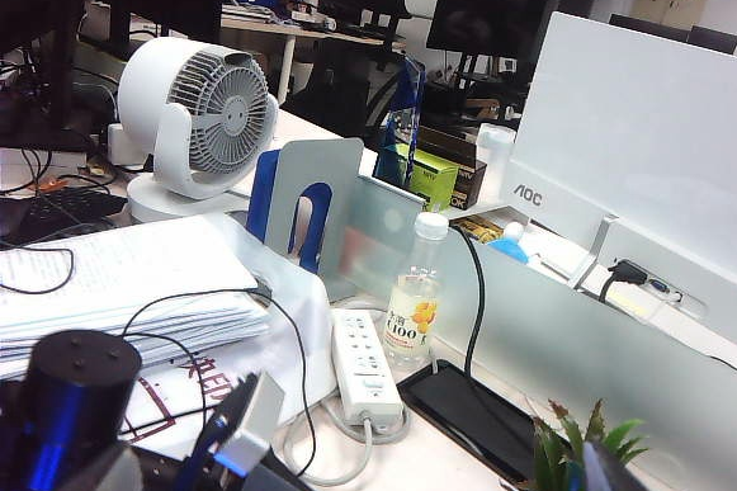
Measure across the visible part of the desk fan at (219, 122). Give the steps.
Physical size ≈ 23.3 cm
Edge pixels: (126, 132), (275, 117)
Apparent size = √((275 - 126)² + (132 - 117)²) = 150 px
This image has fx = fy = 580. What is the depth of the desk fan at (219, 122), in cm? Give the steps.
Distance = focal length × physical size / apparent size = 580 × 23.3 / 150 = 90.1 cm
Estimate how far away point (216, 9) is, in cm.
121.0
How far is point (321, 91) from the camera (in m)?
2.64
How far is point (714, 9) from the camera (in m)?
6.12
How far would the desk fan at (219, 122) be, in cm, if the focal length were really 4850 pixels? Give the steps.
Distance = focal length × physical size / apparent size = 4850 × 23.3 / 150 = 753.4 cm
